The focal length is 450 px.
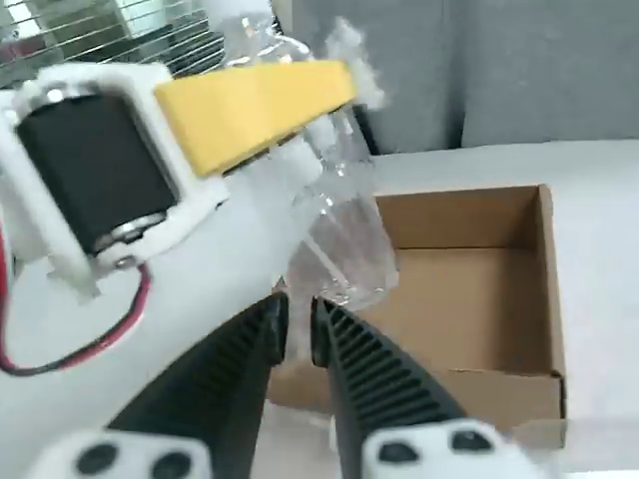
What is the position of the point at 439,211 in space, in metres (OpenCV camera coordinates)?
(0.084, -0.022, 0.340)

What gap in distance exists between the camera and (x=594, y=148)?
441 mm

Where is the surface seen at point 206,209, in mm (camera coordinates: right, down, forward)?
(-34, -9, 125)

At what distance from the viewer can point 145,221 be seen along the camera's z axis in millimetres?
116

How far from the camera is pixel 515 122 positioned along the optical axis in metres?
0.470

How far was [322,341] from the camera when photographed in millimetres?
125

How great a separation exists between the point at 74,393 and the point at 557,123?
49.0cm

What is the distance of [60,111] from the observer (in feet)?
0.349

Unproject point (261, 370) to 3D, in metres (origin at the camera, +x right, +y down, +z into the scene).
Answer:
(-0.016, 0.032, 0.108)

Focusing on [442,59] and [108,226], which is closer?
[108,226]

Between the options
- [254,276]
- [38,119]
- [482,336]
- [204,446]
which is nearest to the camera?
[204,446]

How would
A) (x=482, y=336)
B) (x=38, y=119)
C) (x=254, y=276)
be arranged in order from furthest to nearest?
1. (x=254, y=276)
2. (x=482, y=336)
3. (x=38, y=119)

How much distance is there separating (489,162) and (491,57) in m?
0.106

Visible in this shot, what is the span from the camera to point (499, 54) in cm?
42.4

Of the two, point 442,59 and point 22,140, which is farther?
point 442,59

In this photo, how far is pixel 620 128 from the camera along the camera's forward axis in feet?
1.409

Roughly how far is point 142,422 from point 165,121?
7.4cm

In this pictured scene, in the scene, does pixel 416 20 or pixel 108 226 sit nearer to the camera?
pixel 108 226

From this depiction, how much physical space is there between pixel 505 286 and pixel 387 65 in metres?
0.290

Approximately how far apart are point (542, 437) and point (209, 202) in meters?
0.190

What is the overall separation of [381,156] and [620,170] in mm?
263

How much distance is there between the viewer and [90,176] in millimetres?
109

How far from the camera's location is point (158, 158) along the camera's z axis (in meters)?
0.119
